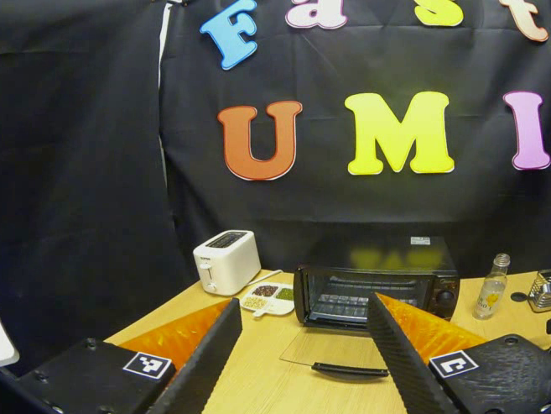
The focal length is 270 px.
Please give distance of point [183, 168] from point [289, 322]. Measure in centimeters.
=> 73.5cm.
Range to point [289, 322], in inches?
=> 23.2in.
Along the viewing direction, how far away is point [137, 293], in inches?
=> 35.5in.
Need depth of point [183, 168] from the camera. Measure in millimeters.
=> 989mm.
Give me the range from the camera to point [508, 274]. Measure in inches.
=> 25.2in.
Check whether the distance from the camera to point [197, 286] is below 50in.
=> Yes.
